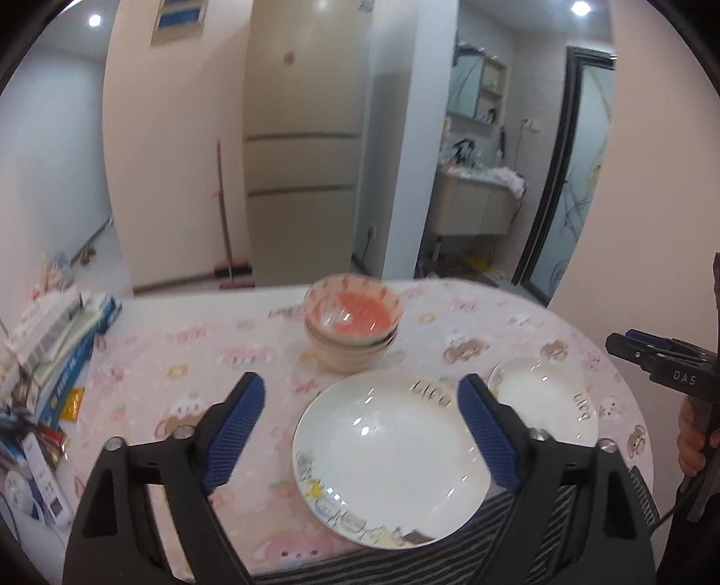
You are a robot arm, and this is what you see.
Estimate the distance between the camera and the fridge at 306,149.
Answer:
100 cm
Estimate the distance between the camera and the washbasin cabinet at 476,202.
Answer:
157 cm
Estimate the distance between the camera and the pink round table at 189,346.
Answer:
35 cm
